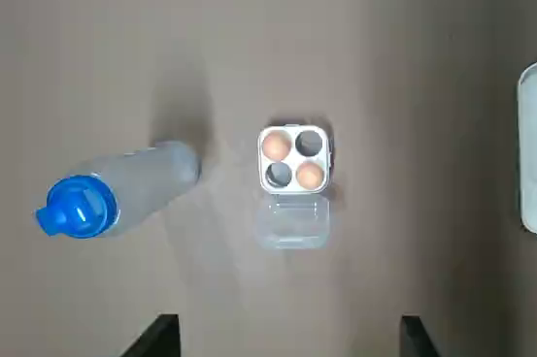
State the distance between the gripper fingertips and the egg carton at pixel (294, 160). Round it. 17 inches
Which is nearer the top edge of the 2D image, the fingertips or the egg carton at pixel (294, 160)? the egg carton at pixel (294, 160)
